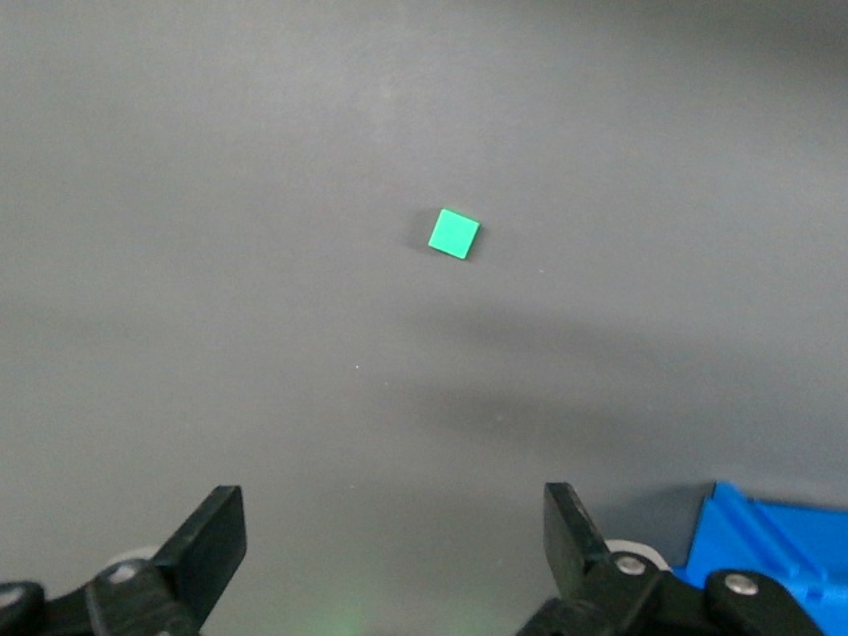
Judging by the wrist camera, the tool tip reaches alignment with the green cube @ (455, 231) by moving up.
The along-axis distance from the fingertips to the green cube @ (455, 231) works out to 32.6 cm.
